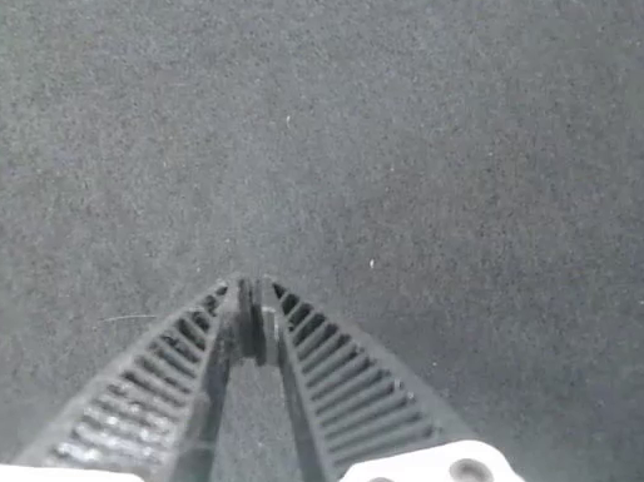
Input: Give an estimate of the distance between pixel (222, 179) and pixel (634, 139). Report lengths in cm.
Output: 11.3 cm
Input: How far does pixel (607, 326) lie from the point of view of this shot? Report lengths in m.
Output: 0.151 m
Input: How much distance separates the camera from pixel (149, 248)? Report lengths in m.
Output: 0.162 m
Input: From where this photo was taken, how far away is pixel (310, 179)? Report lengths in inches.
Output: 6.3 in
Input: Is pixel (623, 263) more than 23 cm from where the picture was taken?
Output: no
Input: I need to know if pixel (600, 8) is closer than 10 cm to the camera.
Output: no
